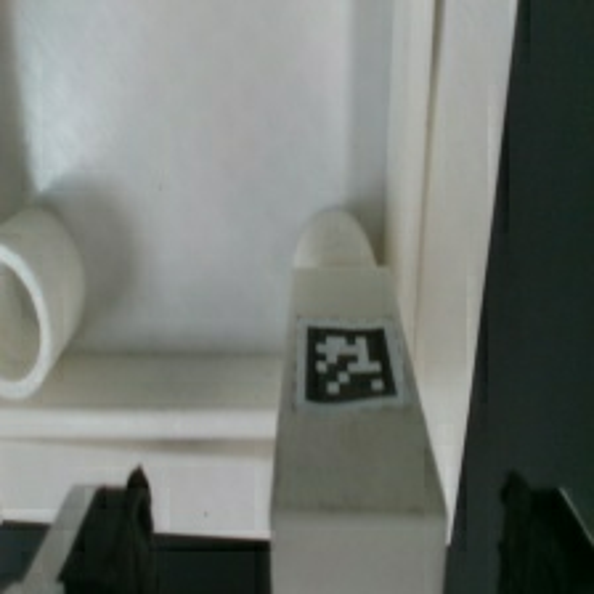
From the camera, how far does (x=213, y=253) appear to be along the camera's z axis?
0.544 feet

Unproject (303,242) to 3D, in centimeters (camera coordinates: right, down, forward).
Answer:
(0.1, -1.1, 16.1)

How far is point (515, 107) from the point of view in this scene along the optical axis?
15.6 cm

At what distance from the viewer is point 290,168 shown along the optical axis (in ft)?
0.52

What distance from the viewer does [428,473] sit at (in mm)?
80

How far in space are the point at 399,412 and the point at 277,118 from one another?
0.09 m

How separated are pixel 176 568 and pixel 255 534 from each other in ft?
0.20

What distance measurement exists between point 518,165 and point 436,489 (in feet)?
0.37

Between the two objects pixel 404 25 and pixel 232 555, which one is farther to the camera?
pixel 232 555

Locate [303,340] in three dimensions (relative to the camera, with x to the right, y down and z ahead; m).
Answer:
(0.001, 0.007, 0.107)

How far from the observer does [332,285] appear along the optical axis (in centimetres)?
12.4

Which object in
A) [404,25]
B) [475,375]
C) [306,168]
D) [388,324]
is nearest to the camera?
[388,324]

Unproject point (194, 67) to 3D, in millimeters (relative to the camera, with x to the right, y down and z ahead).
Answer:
(-38, -46, 151)

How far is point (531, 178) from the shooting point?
16.2 cm

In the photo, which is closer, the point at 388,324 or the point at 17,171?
the point at 388,324

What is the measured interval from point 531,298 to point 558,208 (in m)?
0.02

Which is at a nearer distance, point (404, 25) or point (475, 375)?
point (404, 25)

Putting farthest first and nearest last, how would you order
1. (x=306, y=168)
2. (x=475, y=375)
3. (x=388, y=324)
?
(x=475, y=375)
(x=306, y=168)
(x=388, y=324)

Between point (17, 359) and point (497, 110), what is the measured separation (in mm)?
175

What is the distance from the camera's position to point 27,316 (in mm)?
167

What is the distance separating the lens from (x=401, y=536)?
76 millimetres

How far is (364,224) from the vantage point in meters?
0.16
